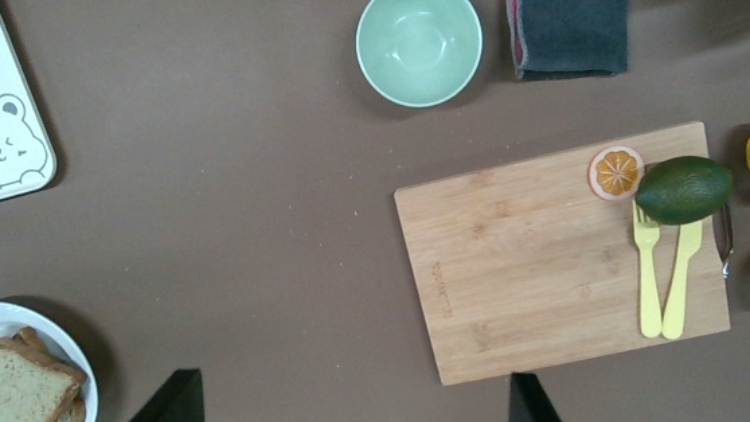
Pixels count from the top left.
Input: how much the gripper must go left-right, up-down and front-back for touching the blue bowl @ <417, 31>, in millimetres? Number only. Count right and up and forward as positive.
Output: 36, 183, 387
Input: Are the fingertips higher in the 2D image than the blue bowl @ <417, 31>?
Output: no
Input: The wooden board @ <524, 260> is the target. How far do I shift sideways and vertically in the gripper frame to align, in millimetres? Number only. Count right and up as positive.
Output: 156, -58
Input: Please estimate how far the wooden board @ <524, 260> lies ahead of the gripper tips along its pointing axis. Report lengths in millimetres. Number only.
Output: 401
